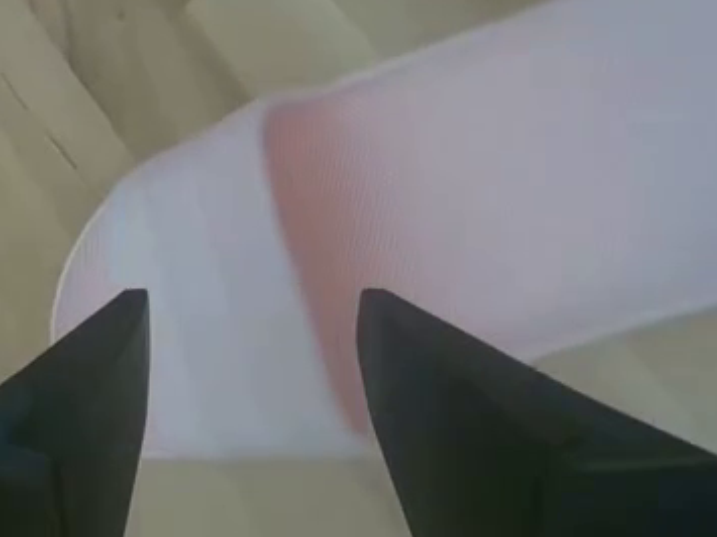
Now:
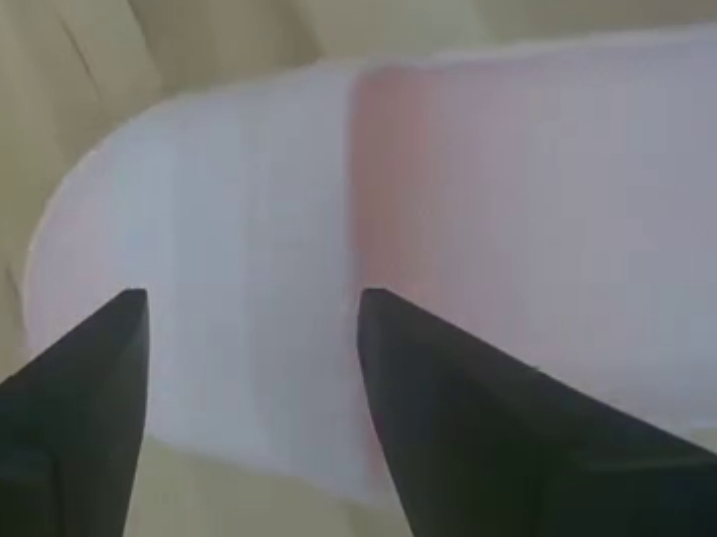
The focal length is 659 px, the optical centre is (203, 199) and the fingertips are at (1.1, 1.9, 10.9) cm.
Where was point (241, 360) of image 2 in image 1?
[234, 362]
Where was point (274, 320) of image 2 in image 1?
[250, 320]
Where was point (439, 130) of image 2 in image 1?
[344, 138]
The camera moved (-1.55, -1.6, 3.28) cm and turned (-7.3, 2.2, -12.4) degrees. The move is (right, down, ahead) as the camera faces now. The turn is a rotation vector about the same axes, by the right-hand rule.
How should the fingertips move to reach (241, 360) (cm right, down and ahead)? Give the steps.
Same point in image 1: (234, 362)
Lens distortion: small
Corrected for the turn = (234, 362) rotated by (7.3, -2.2, 12.4) degrees = (182, 276)
Disparity in y = 276 - 360 = -84 px
Pixels from centre = 276 - 199 = 77 px
Depth = (focal length * move down - pixels from centre * move ahead) / disparity = (659 * (-1.6) - 77 * 3.28) / (-84) = (-1054.4 - 252.56) / (-84) = -1306.96 / (-84) = 15.6 cm
Right of the camera = (x - centre x) * depth / focal length = (241 - 203) * 15.6 / 659 = 0.9 cm
Down from the camera = (y - centre y) * depth / focal length = (360 - 199) * 15.6 / 659 = 3.8 cm
From the fingertips = (right, down, depth) - fingertips = (0.9, 3.8, 15.6) - (1.1, 1.9, 10.9) = (-0.2, 1.9, 4.7) cm
Would the fingertips close on that exact spot? no
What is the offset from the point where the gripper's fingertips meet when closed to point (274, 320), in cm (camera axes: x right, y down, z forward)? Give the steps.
Same point in image 1: (250, 320)
Lens distortion: small
Corrected for the turn = (250, 320) rotated by (7.3, -2.2, 12.4) degrees = (207, 240)
Disparity in y = 240 - 320 = -80 px
Pixels from centre = 240 - 199 = 41 px
Depth = (focal length * move down - pixels from centre * move ahead) / disparity = (659 * (-1.6) - 41 * 3.28) / (-80) = (-1054.4 - 134.48) / (-80) = -1188.88 / (-80) = 14.9 cm
Right of the camera = (x - centre x) * depth / focal length = (274 - 203) * 14.9 / 659 = 1.6 cm
Down from the camera = (y - centre y) * depth / focal length = (320 - 199) * 14.9 / 659 = 2.7 cm
From the fingertips = (right, down, depth) - fingertips = (1.6, 2.7, 14.9) - (1.1, 1.9, 10.9) = (0.5, 0.8, 4.0) cm
Would the fingertips close on that exact spot? no
